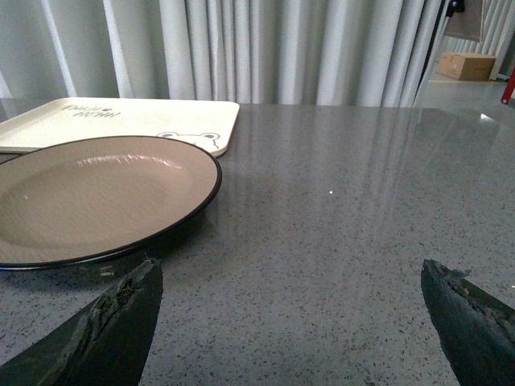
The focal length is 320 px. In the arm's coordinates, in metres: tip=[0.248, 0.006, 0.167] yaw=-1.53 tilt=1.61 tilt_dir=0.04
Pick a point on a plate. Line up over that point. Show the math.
Plate: at (88, 200)
Where the gripper would land: below the image
Gap right in the image ≈ -0.178 m
Gap up in the image ≈ 0.200 m
Image right, in the arm's axes = (cos(yaw), sin(yaw)) = (cos(-1.53), sin(-1.53)) = (0.041, -0.999)
Image up, in the arm's axes = (-sin(yaw), cos(yaw)) = (0.999, 0.041)
Move = gap right * image right + gap up * image up = -0.178 * (0.041, -0.999) + 0.200 * (0.999, 0.041) = (0.193, 0.186) m
Target = tip + move = (0.248, 0.006) + (0.193, 0.186) = (0.441, 0.192) m
Distance to move = sqrt(0.193^2 + 0.186^2) = 0.268 m
Lined up before the move (within 0.02 m)? 0.268 >= 0.02, so no
